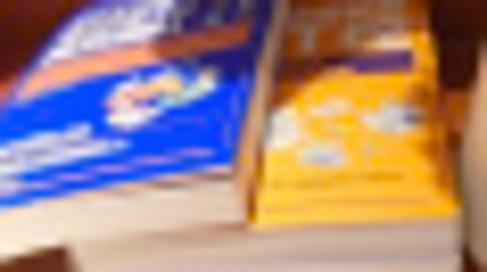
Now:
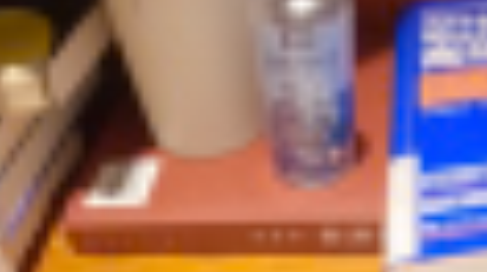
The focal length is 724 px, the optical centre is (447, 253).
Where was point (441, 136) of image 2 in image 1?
[14, 120]
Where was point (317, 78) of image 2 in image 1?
out of view
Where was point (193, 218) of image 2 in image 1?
out of view
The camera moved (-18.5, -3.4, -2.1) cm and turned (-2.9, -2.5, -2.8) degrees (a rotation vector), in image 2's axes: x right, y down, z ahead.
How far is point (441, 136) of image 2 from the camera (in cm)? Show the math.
Match in image 1: (14, 120)
Lens distortion: too large to triangulate
Estimated depth ~ 31.4 cm
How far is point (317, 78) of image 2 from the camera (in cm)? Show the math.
Match in image 1: out of view, so can't triangulate
Estimated depth ~ 28.8 cm
